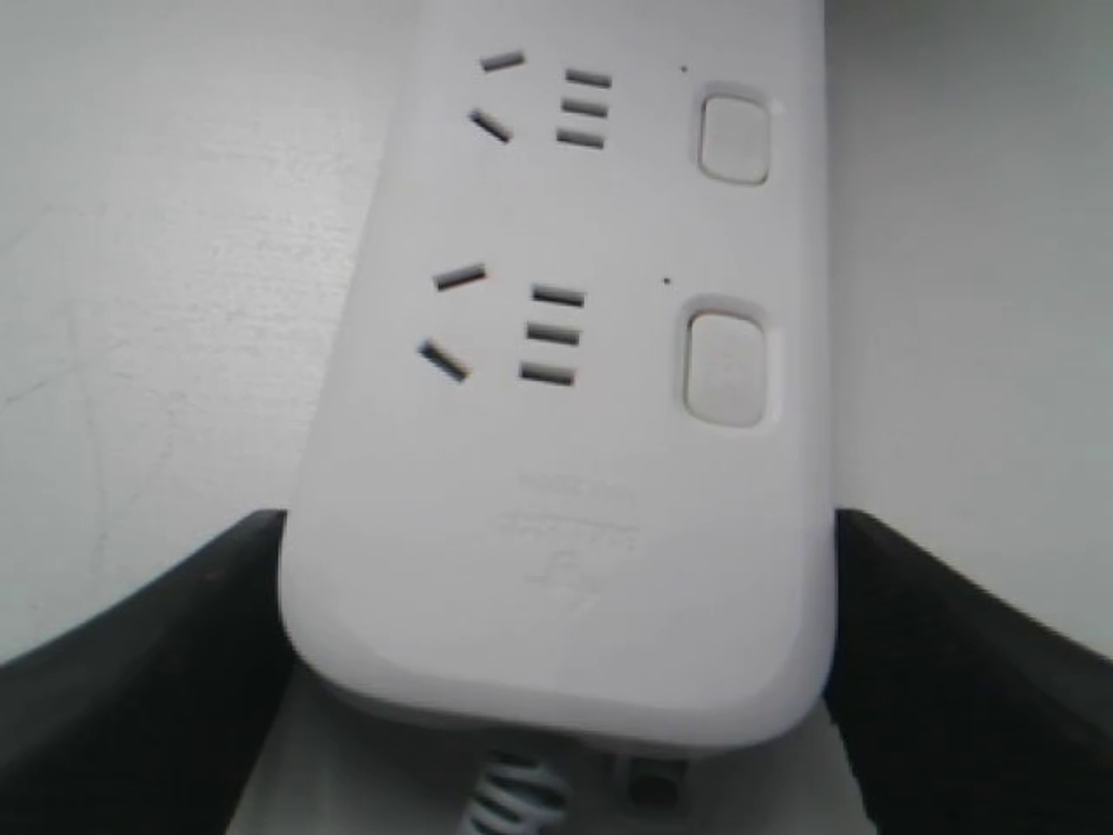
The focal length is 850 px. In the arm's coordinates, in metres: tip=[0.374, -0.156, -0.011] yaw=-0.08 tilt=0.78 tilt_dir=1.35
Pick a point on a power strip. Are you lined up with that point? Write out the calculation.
Power strip: at (562, 521)
Going straight down, the gripper lands at: (565, 607)
Offset right in the image ≈ -0.003 m
Offset up in the image ≈ 0.008 m
Image right, in the arm's axes = (cos(yaw), sin(yaw)) = (cos(-0.08), sin(-0.08)) = (0.997, -0.080)
Image up, in the arm's axes = (-sin(yaw), cos(yaw)) = (0.080, 0.997)
Move = offset right * image right + offset up * image up = -0.003 * (0.997, -0.080) + 0.008 * (0.080, 0.997) = (-0.002, 0.008) m
Goal = tip + move = (0.374, -0.156) + (-0.002, 0.008) = (0.372, -0.148) m
Length of the move = sqrt((-0.002)^2 + 0.008^2) = 0.008 m
Lined up (within 0.02 m)? 0.008 < 0.02, so yes
